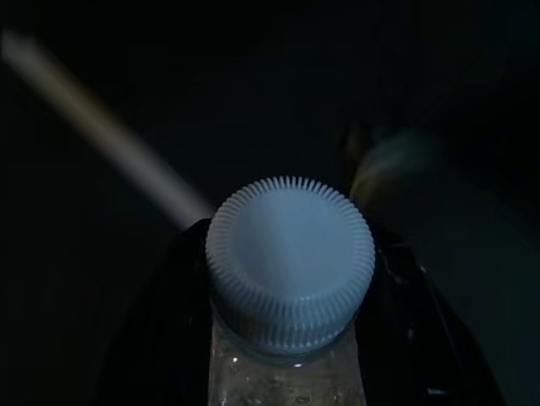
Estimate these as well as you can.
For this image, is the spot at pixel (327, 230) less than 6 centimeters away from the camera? no
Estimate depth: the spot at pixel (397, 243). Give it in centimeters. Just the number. 8.7
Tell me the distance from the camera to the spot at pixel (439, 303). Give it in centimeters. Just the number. 7.9
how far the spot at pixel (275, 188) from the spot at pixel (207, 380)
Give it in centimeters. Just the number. 3.2
